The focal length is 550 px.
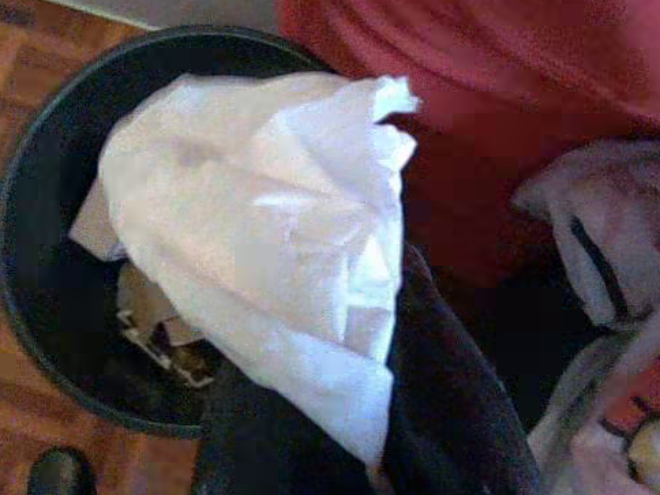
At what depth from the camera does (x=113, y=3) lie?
0.650 meters

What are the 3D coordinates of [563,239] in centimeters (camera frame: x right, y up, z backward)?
(16.4, 0.6, -38.8)

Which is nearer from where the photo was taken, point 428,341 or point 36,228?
point 428,341

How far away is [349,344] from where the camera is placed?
0.200 feet

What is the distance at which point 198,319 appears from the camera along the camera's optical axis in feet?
0.222

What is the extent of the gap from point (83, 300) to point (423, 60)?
338mm

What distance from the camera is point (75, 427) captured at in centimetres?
62.9

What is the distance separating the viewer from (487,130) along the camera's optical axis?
1.198 ft

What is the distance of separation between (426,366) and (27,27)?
80.5cm

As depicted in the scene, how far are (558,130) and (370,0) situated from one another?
163mm

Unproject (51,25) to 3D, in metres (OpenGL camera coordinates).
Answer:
(-0.363, 0.289, -0.693)

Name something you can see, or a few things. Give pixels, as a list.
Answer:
- crumpled white tissue (269,236)
- bin (62,292)

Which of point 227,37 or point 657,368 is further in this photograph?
point 227,37

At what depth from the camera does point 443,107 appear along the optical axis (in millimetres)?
346

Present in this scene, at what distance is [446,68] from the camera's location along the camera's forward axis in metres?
0.295

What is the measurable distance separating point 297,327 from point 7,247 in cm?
39.8

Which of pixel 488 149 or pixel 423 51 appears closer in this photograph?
pixel 423 51

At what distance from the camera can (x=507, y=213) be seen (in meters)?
0.473
